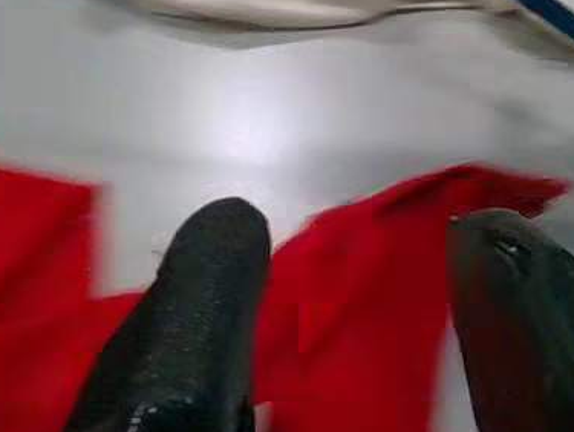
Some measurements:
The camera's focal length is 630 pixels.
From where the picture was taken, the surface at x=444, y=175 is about 22.6 cm away.
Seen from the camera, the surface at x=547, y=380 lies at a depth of 6.4 cm.
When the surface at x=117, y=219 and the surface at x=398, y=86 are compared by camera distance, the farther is the surface at x=398, y=86.
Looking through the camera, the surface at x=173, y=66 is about 31.9 cm away.
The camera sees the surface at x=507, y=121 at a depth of 28.5 cm.
